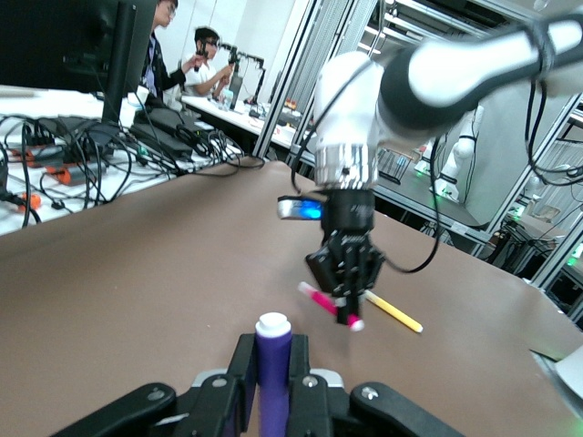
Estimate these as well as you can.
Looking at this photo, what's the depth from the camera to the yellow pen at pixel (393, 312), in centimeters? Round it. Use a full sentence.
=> Measured from the camera, the yellow pen at pixel (393, 312) is 69 centimeters away.
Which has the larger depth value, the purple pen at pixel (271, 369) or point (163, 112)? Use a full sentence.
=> Of the purple pen at pixel (271, 369) and point (163, 112), the more distant from the viewpoint is point (163, 112).
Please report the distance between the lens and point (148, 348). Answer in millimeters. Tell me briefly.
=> Measured from the camera, point (148, 348) is 399 millimeters away.
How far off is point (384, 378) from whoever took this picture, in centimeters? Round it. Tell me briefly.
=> Point (384, 378) has a depth from the camera of 51 centimeters.
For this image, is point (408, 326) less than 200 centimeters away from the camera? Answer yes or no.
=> yes
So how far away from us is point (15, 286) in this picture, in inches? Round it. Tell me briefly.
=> The camera sees point (15, 286) at a depth of 16 inches.
